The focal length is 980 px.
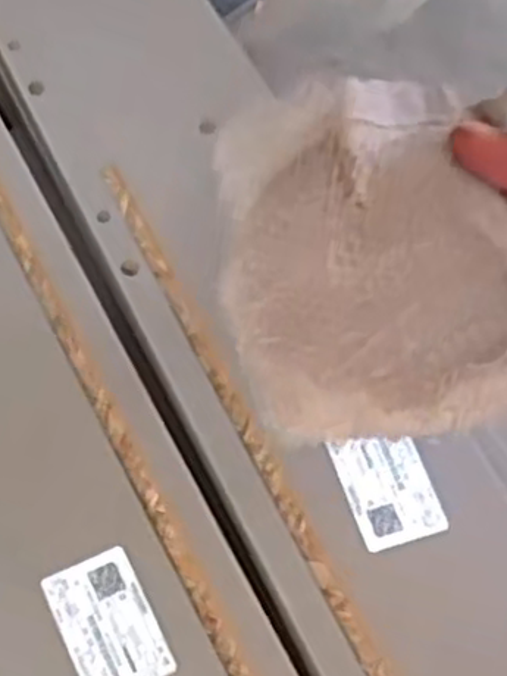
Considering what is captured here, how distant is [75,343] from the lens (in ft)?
1.554

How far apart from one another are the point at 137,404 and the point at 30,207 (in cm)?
12.1

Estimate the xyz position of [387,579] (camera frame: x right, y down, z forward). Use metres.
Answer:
(0.060, 0.110, 0.450)

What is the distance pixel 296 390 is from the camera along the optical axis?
0.414 meters

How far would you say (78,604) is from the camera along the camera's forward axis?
16.66 inches

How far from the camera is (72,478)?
449mm

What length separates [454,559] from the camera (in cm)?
45.7

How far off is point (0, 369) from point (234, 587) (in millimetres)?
150

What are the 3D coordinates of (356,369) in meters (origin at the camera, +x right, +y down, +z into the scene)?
(0.041, 0.013, 0.404)

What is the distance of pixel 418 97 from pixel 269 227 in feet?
0.271

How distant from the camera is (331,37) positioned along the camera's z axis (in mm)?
1513

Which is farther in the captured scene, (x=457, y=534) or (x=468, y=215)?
(x=457, y=534)

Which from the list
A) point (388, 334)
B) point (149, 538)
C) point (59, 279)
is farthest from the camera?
point (59, 279)

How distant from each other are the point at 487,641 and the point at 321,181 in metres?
0.217

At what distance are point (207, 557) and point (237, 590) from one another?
0.064 ft

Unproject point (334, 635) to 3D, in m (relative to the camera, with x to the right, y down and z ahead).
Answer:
(0.035, 0.133, 0.439)

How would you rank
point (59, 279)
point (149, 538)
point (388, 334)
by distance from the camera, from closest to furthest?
point (388, 334) → point (149, 538) → point (59, 279)

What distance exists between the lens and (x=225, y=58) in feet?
1.739

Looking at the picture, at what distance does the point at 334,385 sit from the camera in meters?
0.407

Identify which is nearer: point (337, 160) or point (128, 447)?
point (337, 160)

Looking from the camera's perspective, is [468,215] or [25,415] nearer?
[468,215]

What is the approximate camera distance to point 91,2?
539mm
